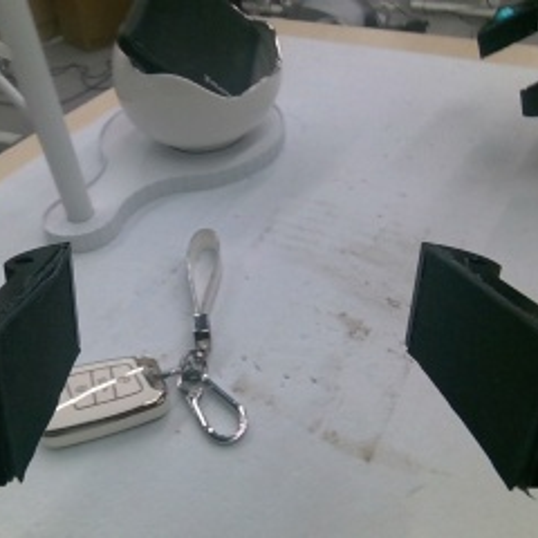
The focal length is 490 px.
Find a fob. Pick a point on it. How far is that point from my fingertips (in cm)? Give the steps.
Where the fingertips would meet: at (241, 301), depth ≈ 11.4 cm
Fob: at (115, 397), depth ≈ 24.1 cm
Ahead = object depth - fingertip depth = 24.1 - 11.4 = 12.7 cm
Right of the fingertips ≈ -5.1 cm
Down from the fingertips ≈ 5.6 cm
Total distance = √(ahead² + right² + down²) = √(12.7² + (-5.1)² + 5.6²) = 14.8 cm
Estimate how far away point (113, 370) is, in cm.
25.3
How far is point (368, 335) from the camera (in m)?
0.27
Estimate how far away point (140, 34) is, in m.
0.33
